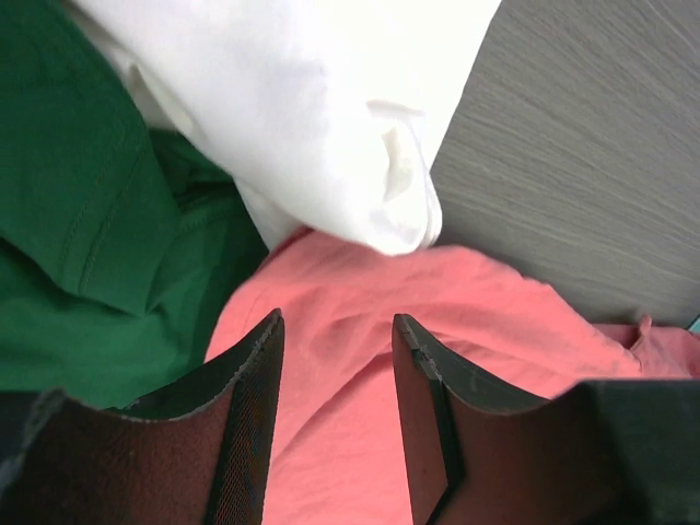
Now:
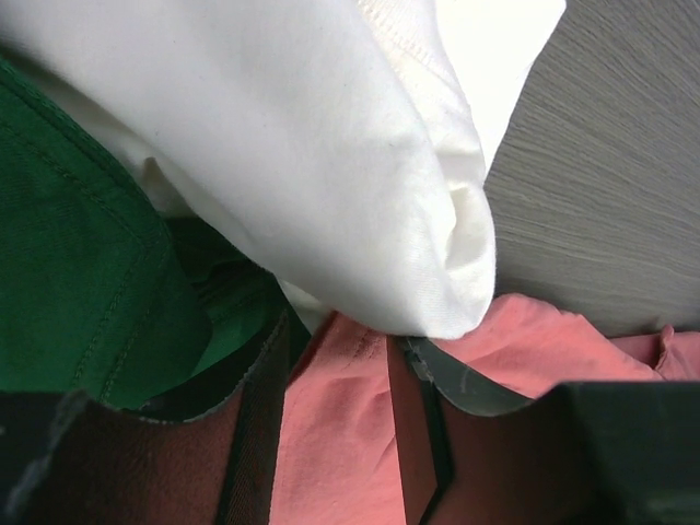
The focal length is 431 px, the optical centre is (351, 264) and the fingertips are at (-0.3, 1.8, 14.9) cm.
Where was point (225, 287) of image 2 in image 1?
[197, 202]
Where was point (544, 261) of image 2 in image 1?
[509, 234]
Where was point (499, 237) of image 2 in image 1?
[462, 205]
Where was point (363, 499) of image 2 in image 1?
[330, 448]
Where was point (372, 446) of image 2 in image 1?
[326, 366]
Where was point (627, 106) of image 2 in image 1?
[585, 93]
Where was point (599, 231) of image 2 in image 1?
[565, 211]
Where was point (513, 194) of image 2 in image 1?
[474, 164]
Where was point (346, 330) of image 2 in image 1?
[304, 253]
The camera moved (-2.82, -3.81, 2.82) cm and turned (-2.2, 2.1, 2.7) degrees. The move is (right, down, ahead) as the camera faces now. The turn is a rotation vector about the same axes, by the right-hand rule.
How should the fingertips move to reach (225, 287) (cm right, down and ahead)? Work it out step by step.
Match in image 1: (197, 202)
Lens distortion: small
With the camera's turn undone = (197, 202) rotated by (2.2, -2.1, -2.7) degrees = (175, 192)
Disparity in y = 192 - 287 = -95 px
Pixels from centre = 192 - 264 = -72 px
Depth = (focal length * move down - pixels from centre * move ahead) / disparity = (431 * (-3.81) - (-72) * 2.82) / (-95) = (-1642.11 - (-203.04)) / (-95) = -1439.07 / (-95) = 15.1 cm
Right of the camera = (x - centre x) * depth / focal length = (225 - 351) * 15.1 / 431 = -4.4 cm
Down from the camera = (y - centre y) * depth / focal length = (287 - 264) * 15.1 / 431 = 0.8 cm
Offset = (right, down, depth) - fingertips = (-4.4, 0.8, 15.1) - (-0.3, 1.8, 14.9) = (-4.1, -1.0, 0.2) cm
Is that point where the fingertips would close? maybe
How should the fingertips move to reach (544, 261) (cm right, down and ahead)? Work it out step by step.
Match in image 1: (509, 234)
Lens distortion: small
With the camera's turn undone = (509, 234) rotated by (2.2, -2.1, -2.7) degrees = (490, 211)
Disparity in x = 490 - 544 = -54 px
Pixels from centre = 490 - 351 = 139 px
Depth = (focal length * move right - pixels from centre * move ahead) / disparity = (431 * (-2.82) - 139 * 2.82) / (-54) = (-1215.42 - 391.98) / (-54) = -1607.4 / (-54) = 29.8 cm
Right of the camera ≈ 13.5 cm
Down from the camera ≈ -0.2 cm
Offset = (right, down, depth) - fingertips = (13.5, -0.2, 29.8) - (-0.3, 1.8, 14.9) = (13.8, -2.0, 14.9) cm
Is that point where the fingertips would close? no
